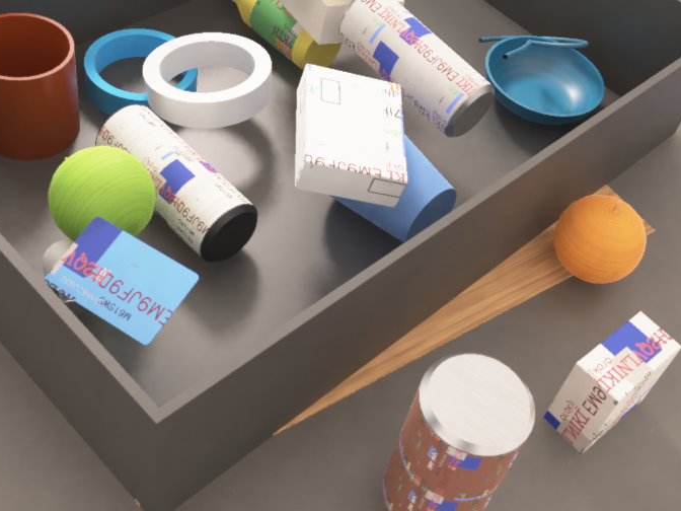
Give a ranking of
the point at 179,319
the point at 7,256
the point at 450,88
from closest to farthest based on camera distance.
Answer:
the point at 7,256, the point at 179,319, the point at 450,88

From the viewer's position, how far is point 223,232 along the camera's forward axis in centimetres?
67.5

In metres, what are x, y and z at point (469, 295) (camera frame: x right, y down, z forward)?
(0.099, 0.031, 0.724)

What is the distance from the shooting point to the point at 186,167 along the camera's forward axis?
0.690 meters

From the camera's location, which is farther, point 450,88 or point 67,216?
point 450,88

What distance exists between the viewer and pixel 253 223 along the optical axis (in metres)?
0.698

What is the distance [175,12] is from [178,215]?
287mm

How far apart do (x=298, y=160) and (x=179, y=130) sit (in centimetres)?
17.3

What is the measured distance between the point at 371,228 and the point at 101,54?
27.6 cm

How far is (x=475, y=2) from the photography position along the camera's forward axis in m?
0.974

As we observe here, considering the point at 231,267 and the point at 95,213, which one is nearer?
the point at 95,213

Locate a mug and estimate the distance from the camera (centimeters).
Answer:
(15,102), 69.7 centimeters

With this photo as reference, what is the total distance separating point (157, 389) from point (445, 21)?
502mm

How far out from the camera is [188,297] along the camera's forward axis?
2.238 ft

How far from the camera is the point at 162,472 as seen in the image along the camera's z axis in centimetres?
53.2

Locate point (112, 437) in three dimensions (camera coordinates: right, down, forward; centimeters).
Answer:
(-13.1, 10.5, 55.3)

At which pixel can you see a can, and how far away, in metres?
(183, 185), 0.682 metres

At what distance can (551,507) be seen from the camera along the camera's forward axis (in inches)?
24.46

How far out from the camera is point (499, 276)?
0.741m
